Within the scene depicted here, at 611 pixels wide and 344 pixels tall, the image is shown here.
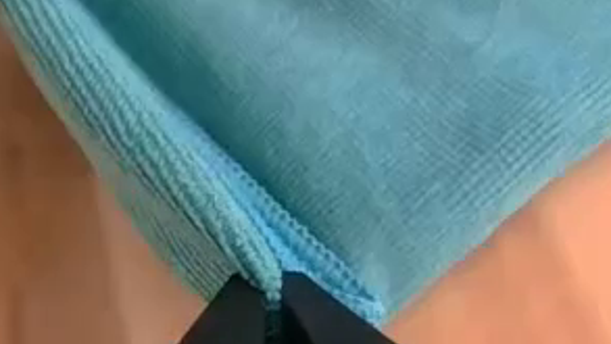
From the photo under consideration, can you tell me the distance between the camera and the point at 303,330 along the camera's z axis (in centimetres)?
8.4

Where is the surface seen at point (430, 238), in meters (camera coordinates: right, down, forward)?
(0.025, 0.014, 0.141)

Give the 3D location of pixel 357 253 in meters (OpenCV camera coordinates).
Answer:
(0.010, 0.016, 0.139)

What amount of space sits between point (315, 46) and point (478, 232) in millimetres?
56

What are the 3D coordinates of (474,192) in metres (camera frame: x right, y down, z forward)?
(0.034, 0.004, 0.144)

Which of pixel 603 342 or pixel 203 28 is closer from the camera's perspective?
pixel 603 342

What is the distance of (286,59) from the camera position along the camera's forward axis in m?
0.159

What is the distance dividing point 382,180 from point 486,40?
0.136 ft

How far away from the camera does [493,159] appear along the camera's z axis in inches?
5.77

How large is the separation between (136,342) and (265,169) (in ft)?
0.151

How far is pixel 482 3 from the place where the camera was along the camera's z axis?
163mm

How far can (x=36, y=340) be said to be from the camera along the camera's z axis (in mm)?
138

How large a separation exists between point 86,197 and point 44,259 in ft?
0.056

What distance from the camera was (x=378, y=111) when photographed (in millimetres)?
153

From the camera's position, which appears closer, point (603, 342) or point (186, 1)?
point (603, 342)

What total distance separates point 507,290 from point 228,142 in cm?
6.6

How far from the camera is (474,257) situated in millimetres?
141

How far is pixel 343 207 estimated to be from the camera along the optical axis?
0.143 m

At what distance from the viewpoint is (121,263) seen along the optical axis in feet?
0.471
